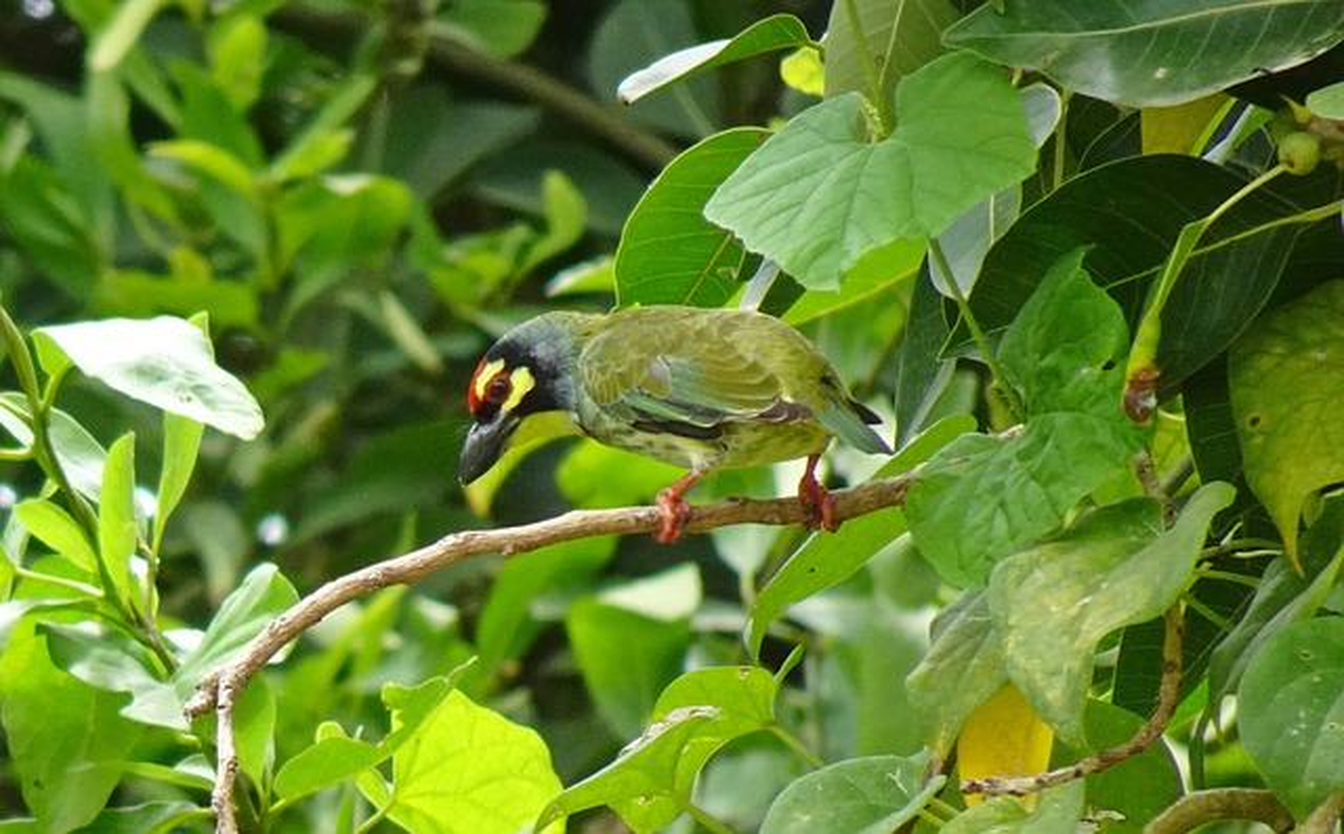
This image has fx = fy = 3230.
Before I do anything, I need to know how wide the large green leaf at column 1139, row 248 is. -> 0.072 meters
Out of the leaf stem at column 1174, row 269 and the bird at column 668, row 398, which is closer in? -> the leaf stem
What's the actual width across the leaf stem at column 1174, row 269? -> 0.005 meters
